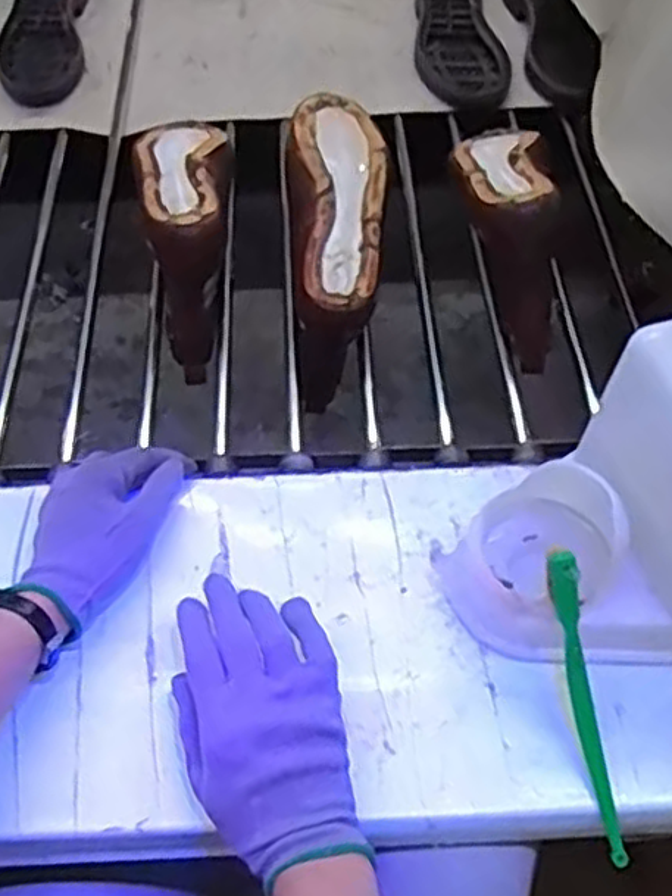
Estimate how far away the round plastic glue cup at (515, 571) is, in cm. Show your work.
Edge pixels: (609, 486), (471, 635)
Physical span across the view ≈ 12.0 cm
Apparent span = √((609 - 471)² + (635 - 486)²) = 203 px
Focal length ≈ 880 px
Depth = focal length · physical span / apparent span = 880 · 12.0 / 203 = 52.0 cm
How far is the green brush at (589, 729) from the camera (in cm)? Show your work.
Edge pixels: (557, 548), (613, 866)
Physical span across the view ≈ 17.8 cm
Apparent span = √((613 - 557)² + (866 - 548)²) = 323 px
Depth = focal length · physical span / apparent span = 880 · 17.8 / 323 = 48.5 cm
